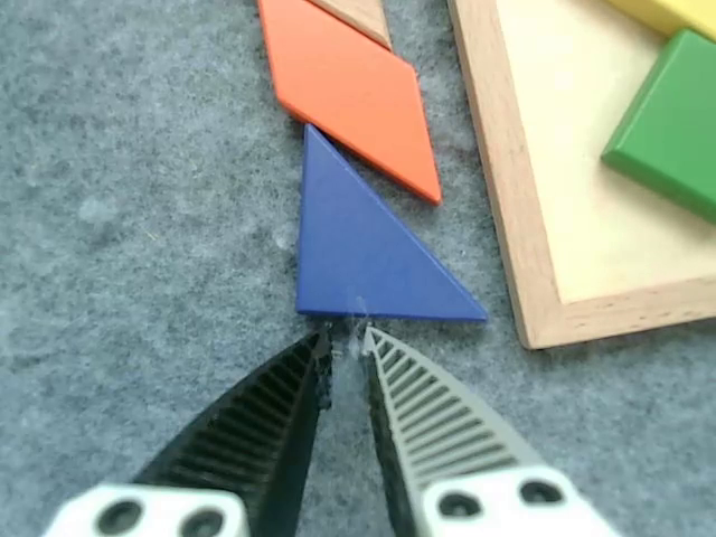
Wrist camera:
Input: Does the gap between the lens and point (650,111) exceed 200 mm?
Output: No.
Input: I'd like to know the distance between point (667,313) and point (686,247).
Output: 2.0 cm.
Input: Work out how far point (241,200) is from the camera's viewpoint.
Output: 13.5 cm.
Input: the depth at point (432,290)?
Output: 12.2 cm.
